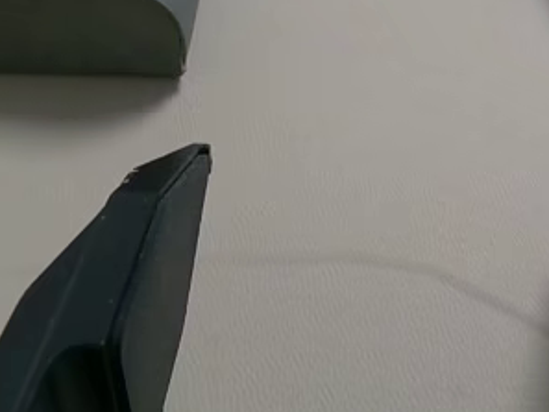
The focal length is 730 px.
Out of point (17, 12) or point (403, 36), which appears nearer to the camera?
point (17, 12)

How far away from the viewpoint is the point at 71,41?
0.158 metres

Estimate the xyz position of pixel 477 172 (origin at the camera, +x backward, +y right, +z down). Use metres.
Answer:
(-0.151, 0.043, -0.007)

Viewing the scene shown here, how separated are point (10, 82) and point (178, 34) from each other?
4.2 centimetres

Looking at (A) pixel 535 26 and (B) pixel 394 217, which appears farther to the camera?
(A) pixel 535 26

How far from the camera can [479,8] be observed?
17.7 cm

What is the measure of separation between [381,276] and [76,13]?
0.082 metres

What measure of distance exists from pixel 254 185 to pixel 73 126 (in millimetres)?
42

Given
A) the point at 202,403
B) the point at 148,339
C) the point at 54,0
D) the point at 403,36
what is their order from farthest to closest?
the point at 403,36 > the point at 54,0 > the point at 202,403 > the point at 148,339

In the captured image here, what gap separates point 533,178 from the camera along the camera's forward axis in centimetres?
15.0

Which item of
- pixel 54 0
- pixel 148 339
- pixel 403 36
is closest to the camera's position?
pixel 148 339

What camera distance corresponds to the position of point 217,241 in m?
0.145

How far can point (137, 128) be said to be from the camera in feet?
0.526

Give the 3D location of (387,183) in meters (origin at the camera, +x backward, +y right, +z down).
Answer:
(-0.151, 0.024, -0.005)

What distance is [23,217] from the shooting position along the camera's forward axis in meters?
0.149

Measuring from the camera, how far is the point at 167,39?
0.155 meters

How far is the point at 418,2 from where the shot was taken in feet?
0.586

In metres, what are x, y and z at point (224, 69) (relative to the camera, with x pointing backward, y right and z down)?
(-0.169, -0.011, -0.032)

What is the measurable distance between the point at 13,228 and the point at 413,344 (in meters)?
0.080

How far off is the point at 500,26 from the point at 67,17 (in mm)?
101

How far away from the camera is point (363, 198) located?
0.149m

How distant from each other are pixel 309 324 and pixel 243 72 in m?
0.063

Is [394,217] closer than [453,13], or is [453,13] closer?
[394,217]
